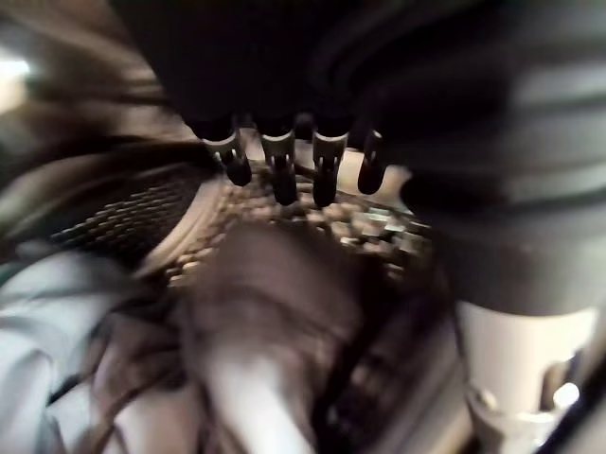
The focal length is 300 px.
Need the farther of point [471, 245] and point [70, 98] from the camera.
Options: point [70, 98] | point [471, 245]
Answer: point [70, 98]
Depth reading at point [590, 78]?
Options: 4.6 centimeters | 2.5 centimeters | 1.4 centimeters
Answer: 4.6 centimeters
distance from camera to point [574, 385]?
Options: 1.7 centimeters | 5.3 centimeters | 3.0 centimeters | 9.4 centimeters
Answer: 9.4 centimeters
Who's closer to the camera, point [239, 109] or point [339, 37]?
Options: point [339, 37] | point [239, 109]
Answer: point [339, 37]
